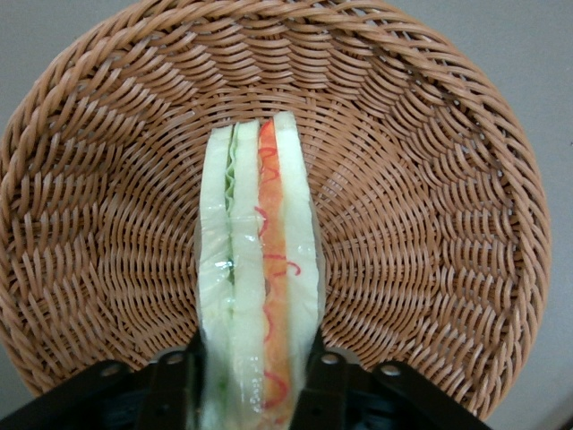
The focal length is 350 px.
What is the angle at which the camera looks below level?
78°
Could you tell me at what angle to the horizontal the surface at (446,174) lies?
65°
